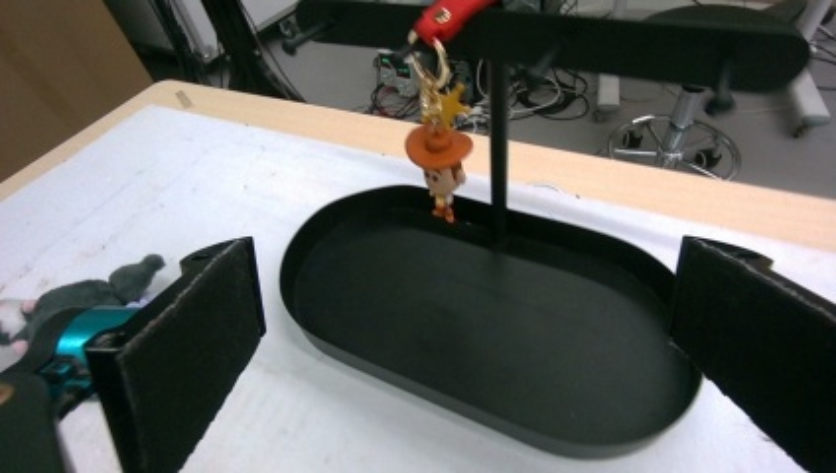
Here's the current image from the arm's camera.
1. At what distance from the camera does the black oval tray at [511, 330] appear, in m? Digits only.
0.302
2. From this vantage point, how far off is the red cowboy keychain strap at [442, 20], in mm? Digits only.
203
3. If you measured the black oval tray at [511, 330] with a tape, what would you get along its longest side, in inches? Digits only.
11.7
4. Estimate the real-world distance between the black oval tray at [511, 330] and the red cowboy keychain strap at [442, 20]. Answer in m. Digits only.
0.203
